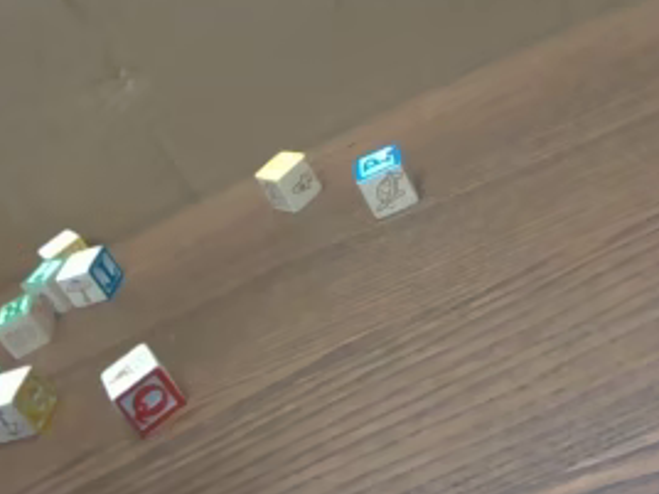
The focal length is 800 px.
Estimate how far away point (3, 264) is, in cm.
69.1
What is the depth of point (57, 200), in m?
0.667
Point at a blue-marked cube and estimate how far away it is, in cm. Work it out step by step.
Pixel: (384, 183)
Opposite edges: (372, 154), (397, 213)
Apparent size = sqrt((397 - 372)^2 + (213 - 154)^2) = 64 px
Physical size ≈ 4.0 cm
Distance = focal length * physical size / apparent size = 800 * 4.0 / 64 = 50.0 cm
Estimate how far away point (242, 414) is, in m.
0.404
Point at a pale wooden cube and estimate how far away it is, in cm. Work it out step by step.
Pixel: (18, 396)
Opposite edges: (10, 372), (26, 436)
Apparent size = sqrt((26 - 10)^2 + (436 - 372)^2) = 66 px
Physical size ≈ 3.9 cm
Distance = focal length * physical size / apparent size = 800 * 3.9 / 66 = 47.3 cm
